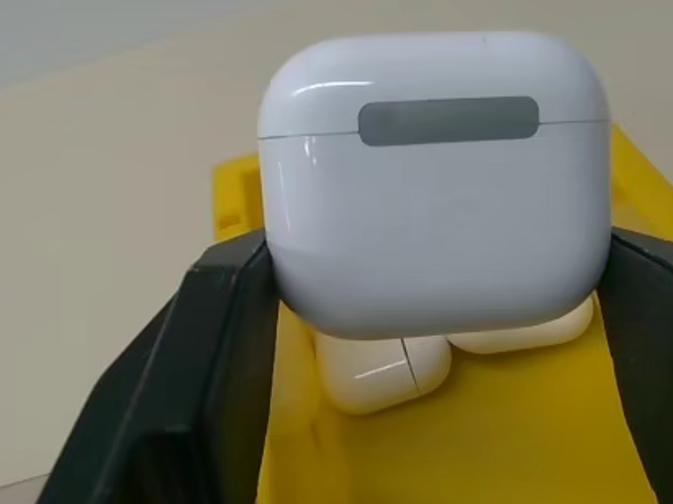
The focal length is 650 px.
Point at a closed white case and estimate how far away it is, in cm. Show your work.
Pixel: (436, 202)
Edges: (262, 192), (610, 176)
Span in the image = √((610 - 262)² + (192 - 176)²) = 348 px
True span ≈ 4.7 cm
Depth = focal length × true span / span in the image = 650 × 4.7 / 348 = 8.8 cm
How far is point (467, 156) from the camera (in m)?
0.085
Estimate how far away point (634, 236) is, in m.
0.092
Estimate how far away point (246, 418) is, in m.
0.074
